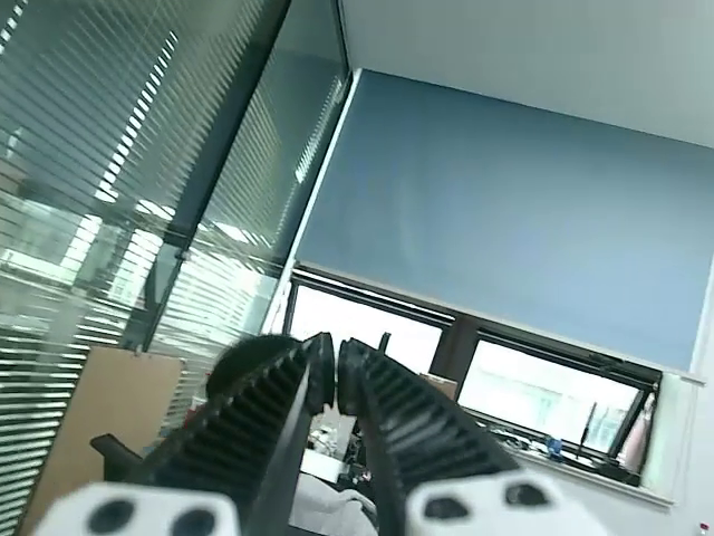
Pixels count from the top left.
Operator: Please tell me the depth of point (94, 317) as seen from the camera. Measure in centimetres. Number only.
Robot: 115.5
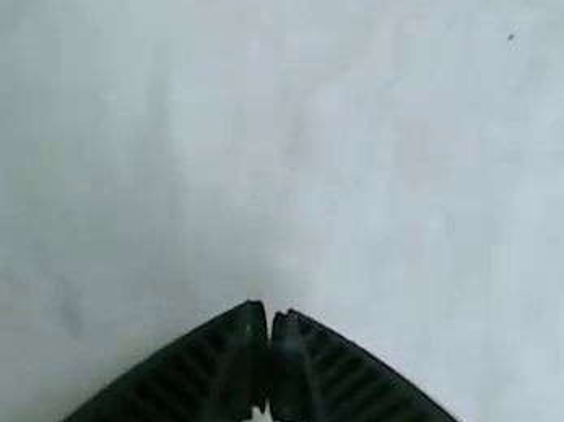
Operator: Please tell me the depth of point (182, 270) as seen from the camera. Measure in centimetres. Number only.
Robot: 14.8
